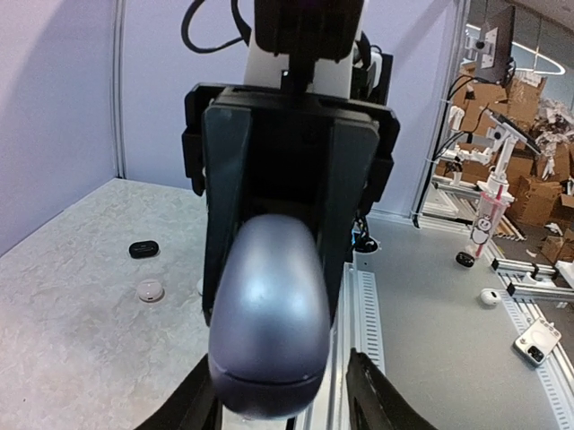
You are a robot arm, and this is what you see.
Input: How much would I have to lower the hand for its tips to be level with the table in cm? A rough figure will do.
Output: ~31 cm
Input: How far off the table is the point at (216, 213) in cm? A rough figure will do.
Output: ~35 cm
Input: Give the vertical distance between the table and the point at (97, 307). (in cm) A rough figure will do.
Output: ~0 cm
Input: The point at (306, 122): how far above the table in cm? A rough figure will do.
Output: ~37 cm
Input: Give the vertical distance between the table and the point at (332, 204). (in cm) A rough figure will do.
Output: ~35 cm
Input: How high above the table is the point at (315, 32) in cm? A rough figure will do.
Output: ~41 cm
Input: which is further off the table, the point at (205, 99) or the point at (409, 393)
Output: the point at (205, 99)
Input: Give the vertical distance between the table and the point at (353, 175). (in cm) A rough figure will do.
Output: ~36 cm
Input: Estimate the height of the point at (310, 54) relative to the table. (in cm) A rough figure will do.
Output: ~40 cm
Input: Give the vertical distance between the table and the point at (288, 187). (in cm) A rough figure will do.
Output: ~34 cm
